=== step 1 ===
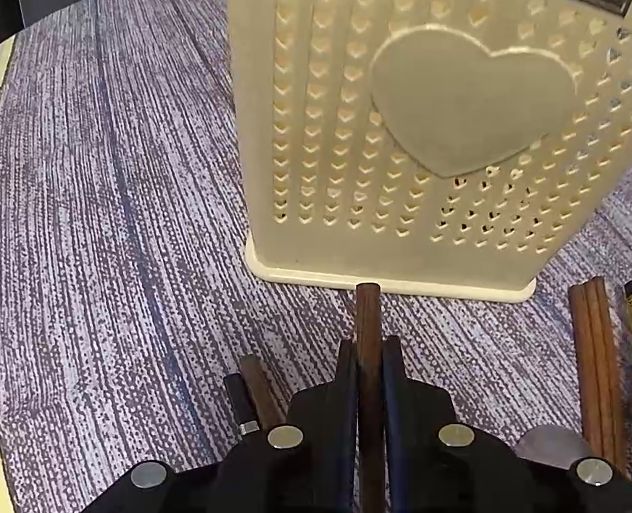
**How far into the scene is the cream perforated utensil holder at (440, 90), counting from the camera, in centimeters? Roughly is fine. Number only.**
10

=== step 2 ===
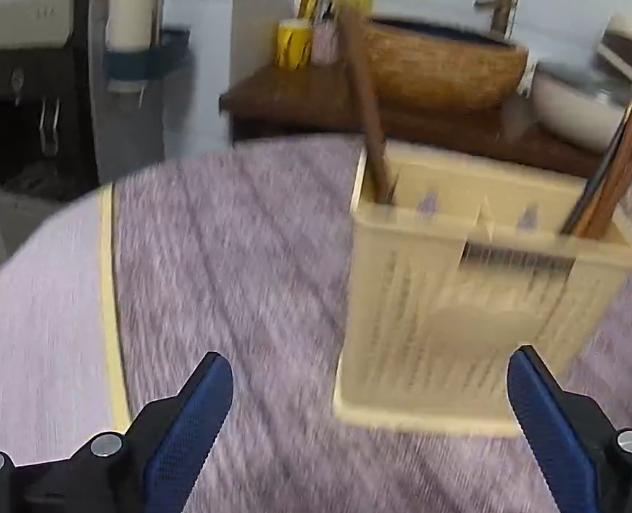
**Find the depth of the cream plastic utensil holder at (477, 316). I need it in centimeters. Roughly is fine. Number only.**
20

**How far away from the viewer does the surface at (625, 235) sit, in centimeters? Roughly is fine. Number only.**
18

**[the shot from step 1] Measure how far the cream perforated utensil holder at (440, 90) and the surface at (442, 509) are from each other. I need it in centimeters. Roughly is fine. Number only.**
9

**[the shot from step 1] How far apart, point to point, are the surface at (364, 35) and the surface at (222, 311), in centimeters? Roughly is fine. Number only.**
12

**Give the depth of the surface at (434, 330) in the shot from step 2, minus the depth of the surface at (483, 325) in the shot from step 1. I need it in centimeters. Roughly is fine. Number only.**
3

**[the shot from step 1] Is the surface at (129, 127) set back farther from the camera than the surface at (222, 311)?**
yes

